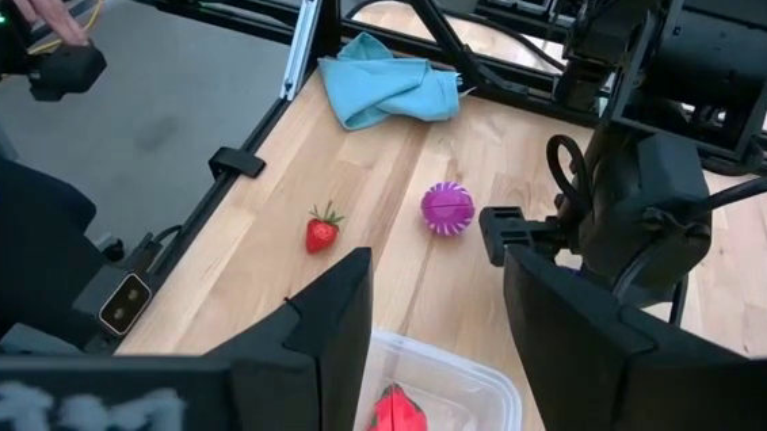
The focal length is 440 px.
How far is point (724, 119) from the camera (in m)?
0.252
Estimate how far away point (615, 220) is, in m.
0.238
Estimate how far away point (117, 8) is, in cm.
201.8
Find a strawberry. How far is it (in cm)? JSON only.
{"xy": [321, 229], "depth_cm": 43.4}
